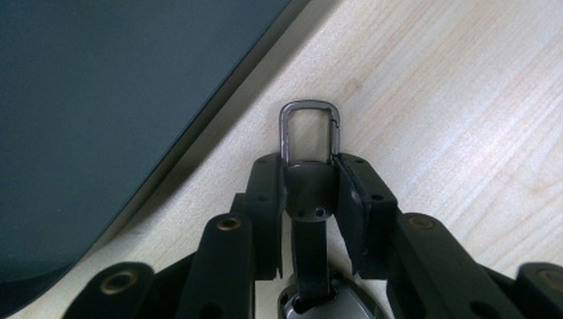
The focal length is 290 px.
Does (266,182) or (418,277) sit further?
(266,182)

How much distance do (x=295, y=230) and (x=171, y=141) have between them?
0.183 feet

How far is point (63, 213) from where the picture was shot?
11.1cm

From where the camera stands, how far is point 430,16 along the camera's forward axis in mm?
100

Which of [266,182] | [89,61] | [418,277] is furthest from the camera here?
[89,61]

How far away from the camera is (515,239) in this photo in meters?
0.116

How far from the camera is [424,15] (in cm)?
10.0

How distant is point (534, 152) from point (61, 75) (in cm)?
17.7

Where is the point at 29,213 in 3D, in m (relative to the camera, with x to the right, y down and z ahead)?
(-0.097, 0.021, 0.111)

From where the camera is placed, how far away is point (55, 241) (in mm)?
113

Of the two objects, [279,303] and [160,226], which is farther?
[160,226]

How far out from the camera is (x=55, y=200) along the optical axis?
4.33 inches

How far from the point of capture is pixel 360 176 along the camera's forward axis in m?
0.079

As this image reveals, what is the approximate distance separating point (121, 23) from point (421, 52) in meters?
0.105

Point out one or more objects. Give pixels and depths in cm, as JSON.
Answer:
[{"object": "metal clasp", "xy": [308, 130], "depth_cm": 10.5}, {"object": "key fob", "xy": [306, 200], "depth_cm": 8.9}]

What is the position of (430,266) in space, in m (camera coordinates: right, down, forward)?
(0.029, 0.021, 0.056)

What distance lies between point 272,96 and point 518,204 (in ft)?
0.346

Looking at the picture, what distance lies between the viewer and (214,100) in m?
0.100
